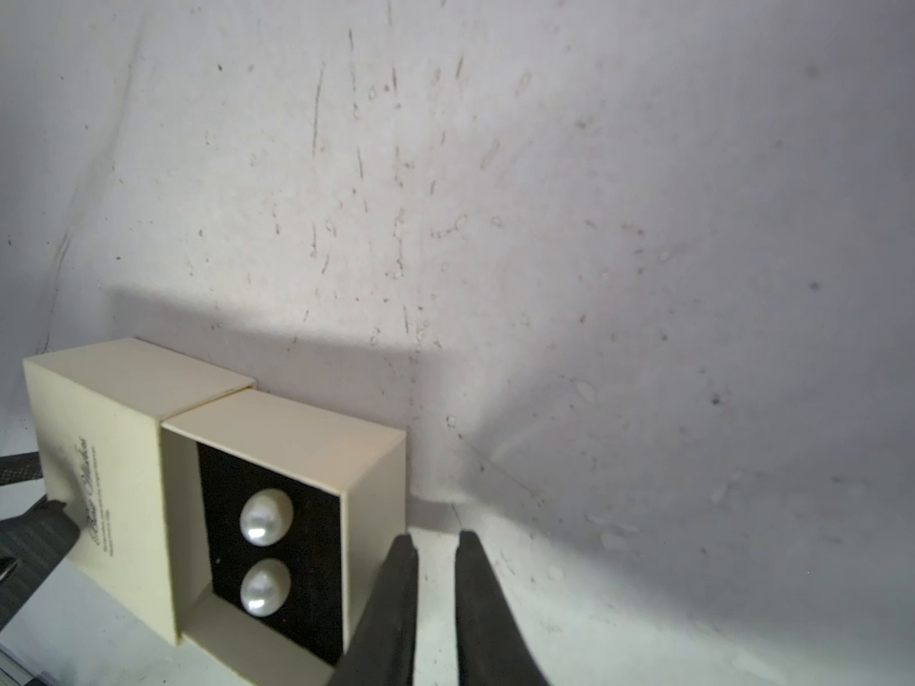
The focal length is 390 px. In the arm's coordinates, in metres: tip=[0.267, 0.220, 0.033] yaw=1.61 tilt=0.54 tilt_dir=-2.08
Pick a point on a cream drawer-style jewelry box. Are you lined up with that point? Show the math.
Cream drawer-style jewelry box: pixel (166, 439)
Spot straight below the gripper: (465, 508)
Gap right in the image ≈ -0.087 m
Gap up in the image ≈ 0.014 m
Image right, in the arm's axes = (cos(yaw), sin(yaw)) = (cos(1.61), sin(1.61)) = (-0.039, 0.999)
Image up, in the arm's axes = (-sin(yaw), cos(yaw)) = (-0.999, -0.039)
Move = gap right × image right + gap up × image up = -0.087 × (-0.039, 0.999) + 0.014 × (-0.999, -0.039) = (-0.011, -0.087) m
New position = tip + move = (0.267, 0.220) + (-0.011, -0.087) = (0.256, 0.133) m
Distance to move = √((-0.011)² + (-0.087)²) = 0.088 m
Lined up (within 0.02 m)? 0.088 ≥ 0.02, so no
